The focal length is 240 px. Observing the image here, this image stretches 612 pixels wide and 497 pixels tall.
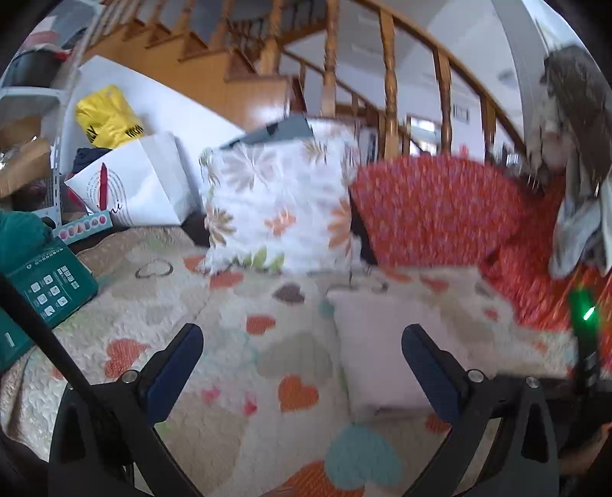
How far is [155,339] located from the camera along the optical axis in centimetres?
31.9

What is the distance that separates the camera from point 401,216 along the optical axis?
0.664 meters

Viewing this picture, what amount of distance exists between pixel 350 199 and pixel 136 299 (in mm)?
610

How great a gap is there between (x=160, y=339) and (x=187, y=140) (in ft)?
2.482

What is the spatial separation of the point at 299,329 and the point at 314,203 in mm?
325

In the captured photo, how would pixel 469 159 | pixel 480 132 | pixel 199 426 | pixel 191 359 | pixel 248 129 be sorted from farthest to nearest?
pixel 480 132 > pixel 248 129 > pixel 469 159 > pixel 199 426 > pixel 191 359

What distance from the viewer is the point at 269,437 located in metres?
0.205

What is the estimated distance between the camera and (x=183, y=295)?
0.457 meters

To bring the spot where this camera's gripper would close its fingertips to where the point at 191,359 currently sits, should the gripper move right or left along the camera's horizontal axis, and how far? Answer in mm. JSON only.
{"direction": "left", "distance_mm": 50}

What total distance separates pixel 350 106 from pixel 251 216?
2.026 meters

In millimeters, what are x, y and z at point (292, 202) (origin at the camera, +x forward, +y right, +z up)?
(595, -25, 139)

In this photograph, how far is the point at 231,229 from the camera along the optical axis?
0.600 metres

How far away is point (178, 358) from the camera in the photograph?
0.268 feet

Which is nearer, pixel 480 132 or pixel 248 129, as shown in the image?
pixel 248 129

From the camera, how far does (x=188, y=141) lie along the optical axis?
756 mm

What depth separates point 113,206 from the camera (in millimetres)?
542

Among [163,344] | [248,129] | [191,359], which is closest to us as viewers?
[191,359]

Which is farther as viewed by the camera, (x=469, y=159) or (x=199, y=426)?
(x=469, y=159)

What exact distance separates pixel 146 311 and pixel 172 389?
409mm

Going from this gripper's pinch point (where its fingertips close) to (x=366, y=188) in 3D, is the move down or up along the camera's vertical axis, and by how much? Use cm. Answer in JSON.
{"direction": "up", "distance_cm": 23.5}

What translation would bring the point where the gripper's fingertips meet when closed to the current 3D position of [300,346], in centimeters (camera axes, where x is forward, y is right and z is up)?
(23.4, -0.4, -11.0)

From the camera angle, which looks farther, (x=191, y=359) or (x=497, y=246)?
(x=497, y=246)

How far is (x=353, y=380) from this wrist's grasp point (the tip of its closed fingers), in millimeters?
173

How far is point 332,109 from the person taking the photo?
733 millimetres

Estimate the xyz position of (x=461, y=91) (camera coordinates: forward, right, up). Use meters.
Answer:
(2.602, 2.717, 2.843)

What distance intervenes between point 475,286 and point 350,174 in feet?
1.653

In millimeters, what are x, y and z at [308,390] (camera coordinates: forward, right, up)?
(279, 7, -176)
